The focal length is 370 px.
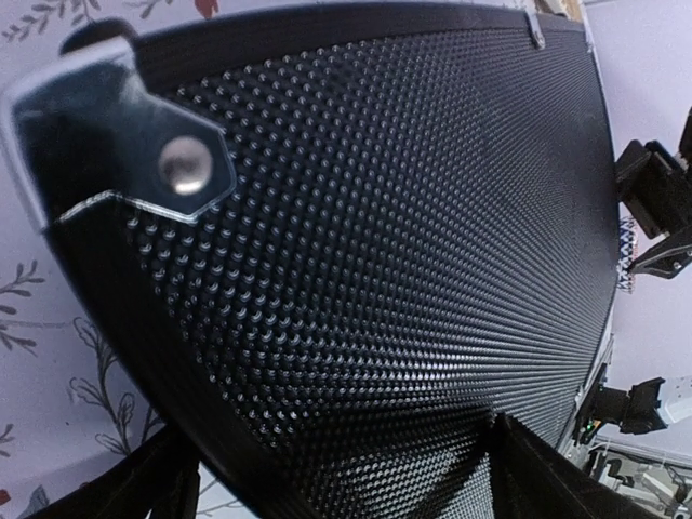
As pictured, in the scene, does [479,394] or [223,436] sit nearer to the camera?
[223,436]

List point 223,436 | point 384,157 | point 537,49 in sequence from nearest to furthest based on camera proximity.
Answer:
point 223,436 → point 384,157 → point 537,49

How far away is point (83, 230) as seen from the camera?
51mm

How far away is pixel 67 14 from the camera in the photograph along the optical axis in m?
0.066

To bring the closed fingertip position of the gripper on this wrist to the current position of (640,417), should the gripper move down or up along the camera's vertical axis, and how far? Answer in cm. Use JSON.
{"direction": "down", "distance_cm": 20.8}

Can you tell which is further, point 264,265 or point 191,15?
point 191,15

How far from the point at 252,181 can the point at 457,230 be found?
0.191 ft

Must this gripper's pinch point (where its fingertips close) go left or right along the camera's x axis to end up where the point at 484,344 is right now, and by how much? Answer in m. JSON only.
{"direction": "right", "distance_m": 0.043}

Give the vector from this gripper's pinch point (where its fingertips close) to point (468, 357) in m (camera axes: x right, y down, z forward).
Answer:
(0.036, -0.022, 0.007)

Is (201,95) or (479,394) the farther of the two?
(479,394)

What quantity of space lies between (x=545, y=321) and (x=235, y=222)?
0.418ft

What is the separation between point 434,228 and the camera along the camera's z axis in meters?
0.092

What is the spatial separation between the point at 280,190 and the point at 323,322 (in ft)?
0.090

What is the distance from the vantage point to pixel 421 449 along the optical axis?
0.290ft

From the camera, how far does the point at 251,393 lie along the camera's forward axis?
6.4cm

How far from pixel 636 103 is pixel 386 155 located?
782 millimetres

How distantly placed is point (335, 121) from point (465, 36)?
70 millimetres

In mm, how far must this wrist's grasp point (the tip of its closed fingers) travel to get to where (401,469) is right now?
18

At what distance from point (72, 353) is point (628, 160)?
14.38 inches

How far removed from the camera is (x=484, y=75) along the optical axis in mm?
111

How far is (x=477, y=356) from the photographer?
103mm

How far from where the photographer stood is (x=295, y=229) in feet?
0.232

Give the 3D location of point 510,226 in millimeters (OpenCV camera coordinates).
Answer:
(57, -9, 116)

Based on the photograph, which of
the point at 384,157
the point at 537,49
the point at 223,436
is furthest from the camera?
the point at 537,49

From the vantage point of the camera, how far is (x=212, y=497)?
0.101 m

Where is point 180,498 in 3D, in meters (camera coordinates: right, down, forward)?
(-0.044, 0.066, 0.077)

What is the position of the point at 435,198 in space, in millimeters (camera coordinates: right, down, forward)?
(24, -14, 93)
